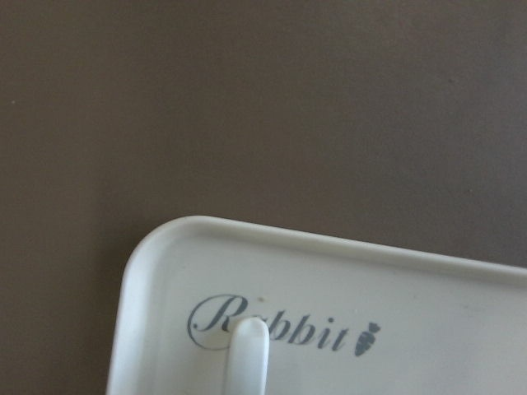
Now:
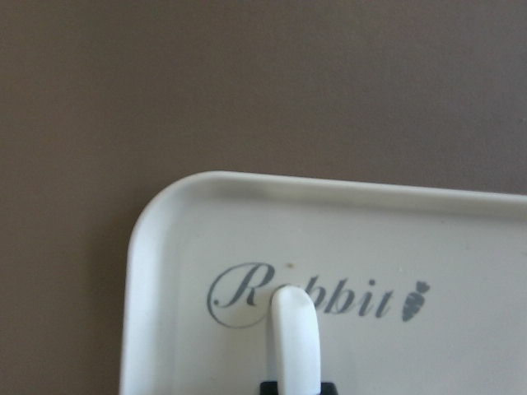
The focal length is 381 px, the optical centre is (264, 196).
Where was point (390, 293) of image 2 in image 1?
[346, 330]
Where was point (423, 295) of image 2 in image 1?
[374, 334]
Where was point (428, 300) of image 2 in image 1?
[378, 339]
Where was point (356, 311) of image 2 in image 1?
[316, 344]
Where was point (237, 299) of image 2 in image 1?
[213, 325]
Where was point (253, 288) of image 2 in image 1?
[228, 316]
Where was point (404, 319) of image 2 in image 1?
[356, 354]
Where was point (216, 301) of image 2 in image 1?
[195, 325]
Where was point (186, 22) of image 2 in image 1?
[188, 83]
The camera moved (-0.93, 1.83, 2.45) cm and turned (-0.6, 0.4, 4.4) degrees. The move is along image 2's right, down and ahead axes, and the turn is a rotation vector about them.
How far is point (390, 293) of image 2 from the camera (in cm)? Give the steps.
In image 1: (346, 330)
Lens distortion: small
Without the rotation = (346, 330) rotated by (0.6, -0.4, -4.4) degrees = (353, 319)
Parallax in x = 353 - 390 = -37 px
Pixels from centre = 353 - 264 = 89 px
Depth = (focal length * move right - pixels from centre * move ahead) / parallax = (381 * (-0.93) - 89 * 2.45) / (-37) = (-354.33 - 218.05) / (-37) = -572.38 / (-37) = 15.5 cm
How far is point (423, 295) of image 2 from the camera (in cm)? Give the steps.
In image 1: (374, 334)
Lens distortion: small
Without the rotation = (374, 334) rotated by (0.6, -0.4, -4.4) degrees = (381, 321)
Parallax in x = 381 - 423 = -42 px
Pixels from centre = 381 - 264 = 117 px
Depth = (focal length * move right - pixels from centre * move ahead) / parallax = (381 * (-0.93) - 117 * 2.45) / (-42) = (-354.33 - 286.65) / (-42) = -640.98 / (-42) = 15.3 cm
